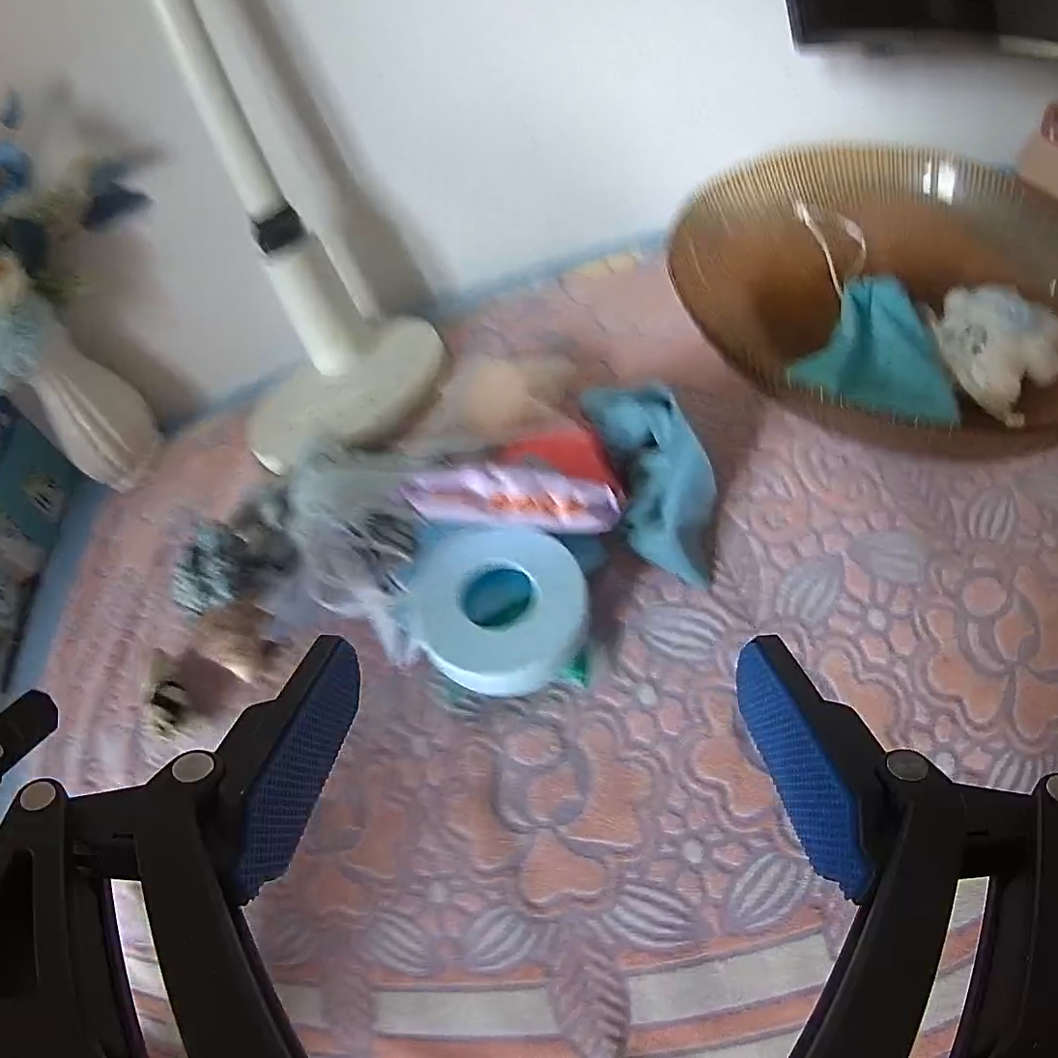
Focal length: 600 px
Is it accurate to tell a viewer of this photo that the teal pouch located at (886, 358) sits on the left side of the pale blue tape roll located at (504, 610)? Answer: no
Drawing a vertical line through the teal pouch located at (886, 358), how many of the pale blue tape roll located at (504, 610) and the teal pouch located at (886, 358) lie strictly to its left in the picture: none or one? Answer: one
